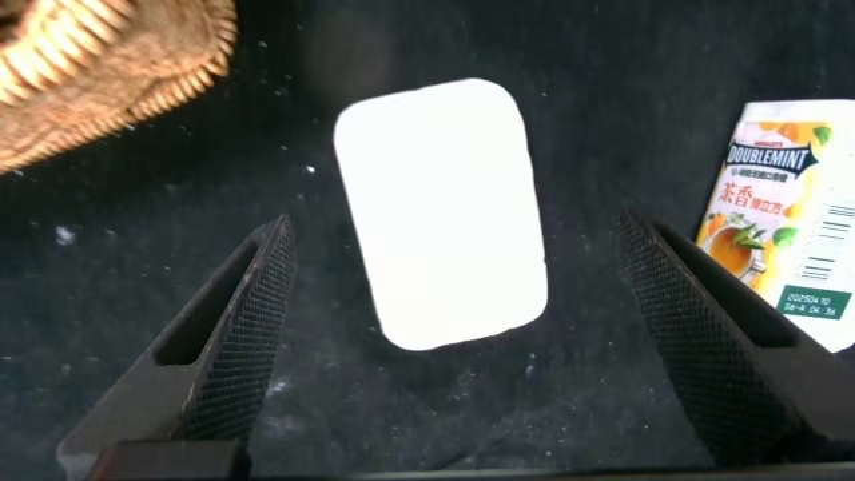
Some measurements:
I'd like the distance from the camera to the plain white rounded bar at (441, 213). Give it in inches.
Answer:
roughly 5.5 inches
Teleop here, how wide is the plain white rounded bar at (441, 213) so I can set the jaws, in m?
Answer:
roughly 0.060 metres
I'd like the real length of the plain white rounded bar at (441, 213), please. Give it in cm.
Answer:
roughly 8.6 centimetres
